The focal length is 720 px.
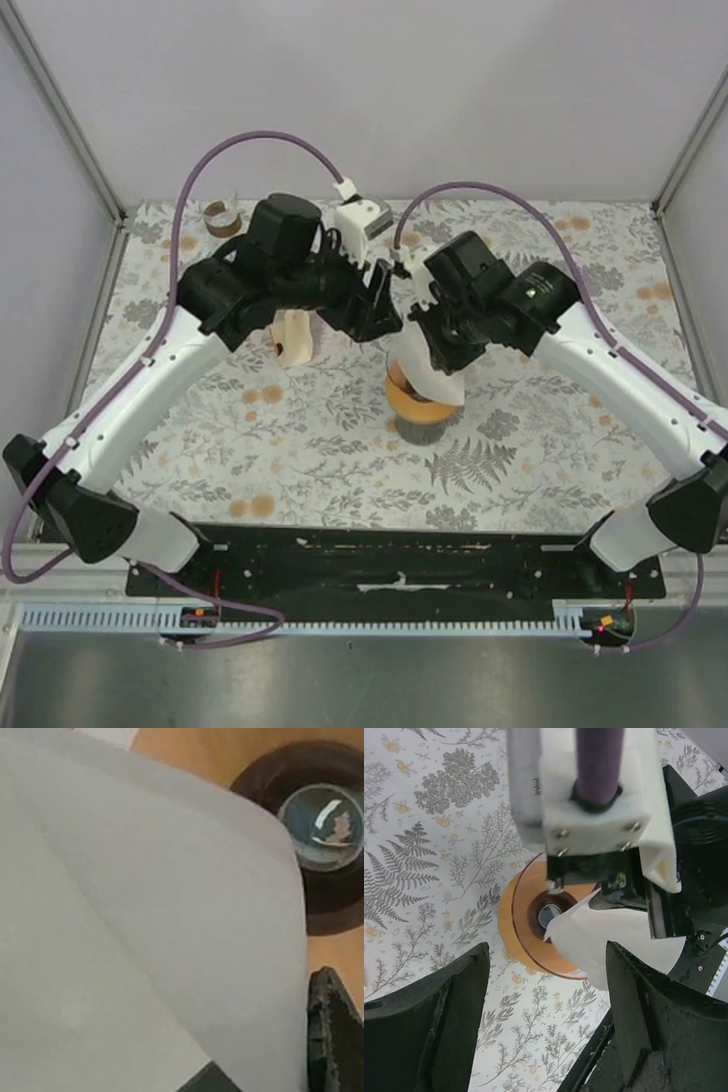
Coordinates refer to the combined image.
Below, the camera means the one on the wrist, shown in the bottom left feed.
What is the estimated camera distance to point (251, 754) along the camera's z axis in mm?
206

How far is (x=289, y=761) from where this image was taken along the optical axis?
205mm

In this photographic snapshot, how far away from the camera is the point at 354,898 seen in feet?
0.710

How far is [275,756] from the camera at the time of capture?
20.5cm

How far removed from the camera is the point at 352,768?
200 millimetres

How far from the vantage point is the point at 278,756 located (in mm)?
204

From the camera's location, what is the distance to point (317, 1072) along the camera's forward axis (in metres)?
0.090
